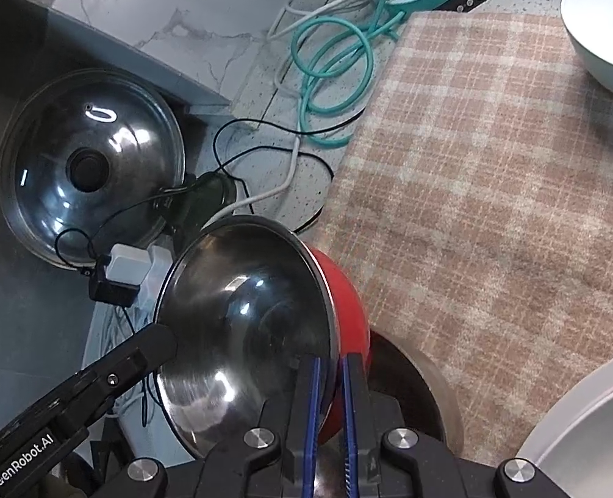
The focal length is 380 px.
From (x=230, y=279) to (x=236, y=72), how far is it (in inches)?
14.46

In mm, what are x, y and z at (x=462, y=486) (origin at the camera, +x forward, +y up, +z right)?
(58, -46, 30)

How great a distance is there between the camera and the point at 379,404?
92 mm

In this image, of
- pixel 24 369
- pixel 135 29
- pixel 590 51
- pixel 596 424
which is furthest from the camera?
pixel 24 369

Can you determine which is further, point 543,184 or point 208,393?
point 543,184

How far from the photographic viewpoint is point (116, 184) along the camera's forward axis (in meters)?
0.511

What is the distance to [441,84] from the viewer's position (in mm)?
276

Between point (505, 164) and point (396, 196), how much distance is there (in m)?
0.086

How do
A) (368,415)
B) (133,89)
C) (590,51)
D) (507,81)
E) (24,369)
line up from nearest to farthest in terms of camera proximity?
1. (368,415)
2. (590,51)
3. (507,81)
4. (133,89)
5. (24,369)

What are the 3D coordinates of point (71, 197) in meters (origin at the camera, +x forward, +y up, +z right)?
(0.480, 0.080, -0.350)

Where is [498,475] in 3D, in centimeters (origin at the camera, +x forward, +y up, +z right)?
(6.1, -4.7, 3.9)

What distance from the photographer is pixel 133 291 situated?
473 mm

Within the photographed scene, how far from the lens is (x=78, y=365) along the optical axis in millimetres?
656

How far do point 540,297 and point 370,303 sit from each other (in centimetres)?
12.4

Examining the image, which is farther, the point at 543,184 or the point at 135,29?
the point at 135,29

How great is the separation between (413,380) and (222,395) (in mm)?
96

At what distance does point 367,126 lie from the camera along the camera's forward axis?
1.009 feet

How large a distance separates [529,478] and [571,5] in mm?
256

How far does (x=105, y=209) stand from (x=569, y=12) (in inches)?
23.11

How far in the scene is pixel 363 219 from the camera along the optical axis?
29.7 centimetres

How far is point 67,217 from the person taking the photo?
48.7 cm

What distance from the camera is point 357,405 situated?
0.090 m

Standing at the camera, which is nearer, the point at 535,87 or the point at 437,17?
the point at 535,87
